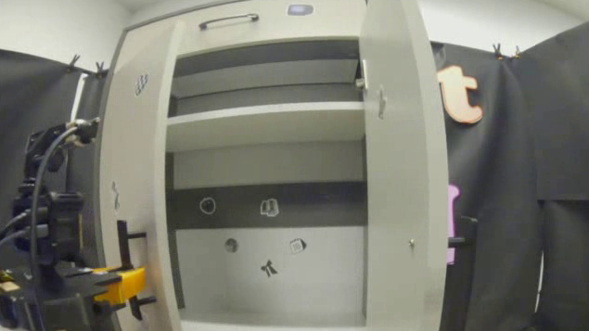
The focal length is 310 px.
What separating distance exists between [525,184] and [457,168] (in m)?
0.304

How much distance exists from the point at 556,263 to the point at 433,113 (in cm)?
107.7

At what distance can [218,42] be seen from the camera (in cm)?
50.8

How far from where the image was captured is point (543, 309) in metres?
0.724

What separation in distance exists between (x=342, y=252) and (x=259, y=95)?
1.714ft

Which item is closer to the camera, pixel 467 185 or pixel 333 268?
pixel 333 268

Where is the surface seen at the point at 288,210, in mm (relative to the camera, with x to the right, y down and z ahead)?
(-17, 132, 762)

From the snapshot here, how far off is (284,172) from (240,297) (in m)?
0.407

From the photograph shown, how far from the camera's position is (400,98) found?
256mm

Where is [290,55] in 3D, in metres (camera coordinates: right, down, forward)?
(-0.011, -0.257, 0.570)

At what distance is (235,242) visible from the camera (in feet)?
2.514

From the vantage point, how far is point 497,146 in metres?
0.944

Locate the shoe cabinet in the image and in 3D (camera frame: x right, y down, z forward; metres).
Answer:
[266, 175], at (-0.073, 0.029, 0.783)

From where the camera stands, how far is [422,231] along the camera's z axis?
19.4 centimetres

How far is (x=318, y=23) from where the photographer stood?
494 mm

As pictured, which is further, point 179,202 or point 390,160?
point 179,202

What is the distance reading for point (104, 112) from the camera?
1.615ft

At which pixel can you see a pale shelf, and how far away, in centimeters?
(266, 124), 56.0 centimeters

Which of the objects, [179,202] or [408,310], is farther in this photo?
[179,202]
